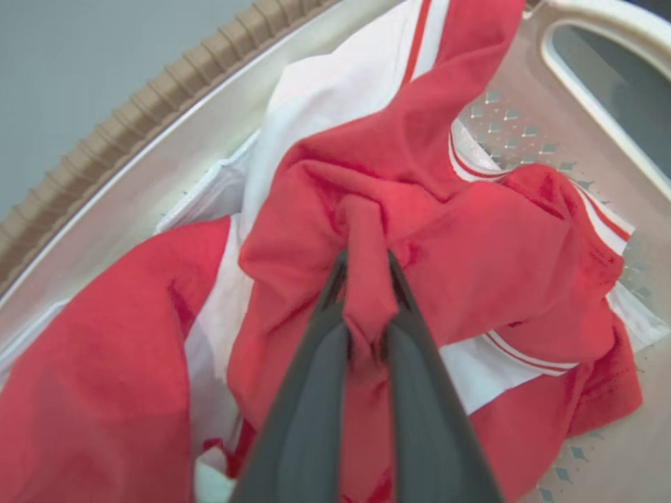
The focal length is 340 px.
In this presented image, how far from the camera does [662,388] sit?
139 mm

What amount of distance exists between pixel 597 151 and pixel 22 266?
22.2 centimetres

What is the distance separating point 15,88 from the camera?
0.24m

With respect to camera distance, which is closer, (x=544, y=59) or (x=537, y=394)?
(x=544, y=59)

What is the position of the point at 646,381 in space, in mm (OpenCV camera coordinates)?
(145, 62, 146)

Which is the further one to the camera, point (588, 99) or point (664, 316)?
point (664, 316)

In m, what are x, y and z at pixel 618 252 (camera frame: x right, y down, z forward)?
(0.135, 0.001, 0.151)

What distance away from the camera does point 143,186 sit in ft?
0.41

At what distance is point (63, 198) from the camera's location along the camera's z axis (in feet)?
0.35

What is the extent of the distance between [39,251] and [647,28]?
8.07 inches

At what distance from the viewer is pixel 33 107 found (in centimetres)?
24.3

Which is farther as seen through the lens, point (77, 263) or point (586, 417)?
point (586, 417)

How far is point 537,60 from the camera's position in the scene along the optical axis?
5.06 inches

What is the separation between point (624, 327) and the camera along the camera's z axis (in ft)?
0.50

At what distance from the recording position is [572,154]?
0.15m

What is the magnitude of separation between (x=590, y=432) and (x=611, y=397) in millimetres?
24

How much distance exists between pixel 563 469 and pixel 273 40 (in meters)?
0.22
